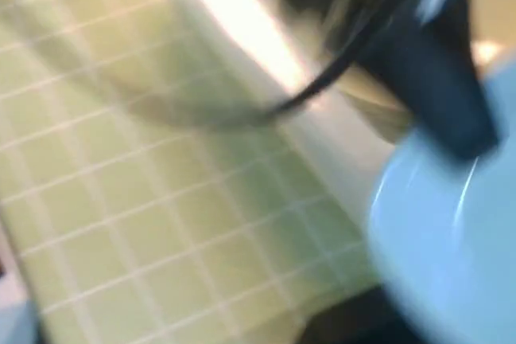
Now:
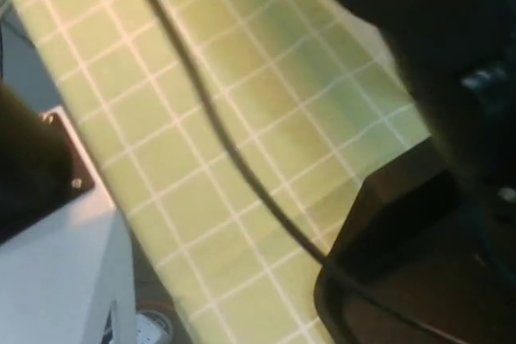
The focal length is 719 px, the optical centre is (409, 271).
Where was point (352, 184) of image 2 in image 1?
[291, 316]
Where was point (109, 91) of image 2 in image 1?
[37, 176]
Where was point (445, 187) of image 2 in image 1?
[385, 335]
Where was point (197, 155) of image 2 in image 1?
[128, 260]
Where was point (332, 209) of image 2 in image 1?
[268, 337]
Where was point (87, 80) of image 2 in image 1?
[11, 160]
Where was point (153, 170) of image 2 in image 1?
[77, 268]
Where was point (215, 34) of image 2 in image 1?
[162, 137]
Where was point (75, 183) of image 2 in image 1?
out of view
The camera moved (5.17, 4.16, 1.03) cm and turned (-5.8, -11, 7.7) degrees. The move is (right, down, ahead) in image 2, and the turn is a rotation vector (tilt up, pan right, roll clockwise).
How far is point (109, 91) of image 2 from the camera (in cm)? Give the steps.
Match in image 1: (37, 176)
Lens distortion: small
Without the rotation = (37, 176) rotated by (5.8, 11, -7.7) degrees = (181, 150)
Shift in x = 181 - 109 = 72 px
Pixels from centre = 181 - 409 = -228 px
Depth = (focal length * move right - pixels from centre * move ahead) / shift = (719 * 5.17 - (-228) * 1.03) / 72 = (3717.23 - (-234.84)) / 72 = 3952.07 / 72 = 54.9 cm
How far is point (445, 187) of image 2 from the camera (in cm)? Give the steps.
Match in image 1: (385, 335)
Lens distortion: small
Without the rotation = (385, 335) rotated by (5.8, 11, -7.7) degrees = (528, 256)
Shift in x = 528 - 445 = 83 px
Pixels from centre = 528 - 409 = 119 px
Depth = (focal length * move right - pixels from centre * move ahead) / shift = (719 * 5.17 - 119 * 1.03) / 83 = (3717.23 - 122.57) / 83 = 3594.66 / 83 = 43.3 cm
